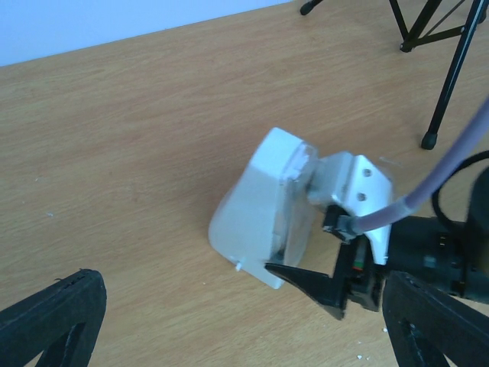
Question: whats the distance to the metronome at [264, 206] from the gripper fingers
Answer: Around 144 mm.

